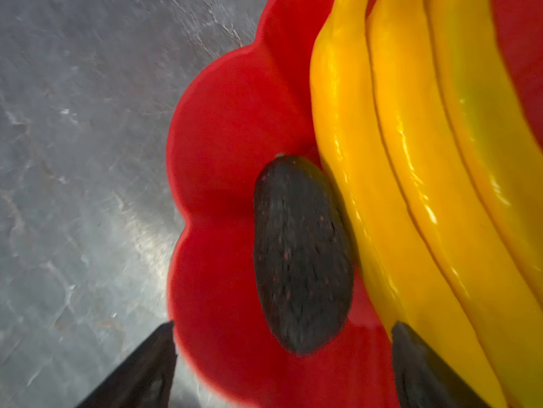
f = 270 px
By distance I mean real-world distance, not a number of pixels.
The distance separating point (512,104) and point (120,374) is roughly 7.0 in.
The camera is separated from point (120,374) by 2.9 in.
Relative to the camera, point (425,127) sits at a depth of 4.6 in.
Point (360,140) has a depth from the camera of 4.9 in.
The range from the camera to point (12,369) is 7.9 in.
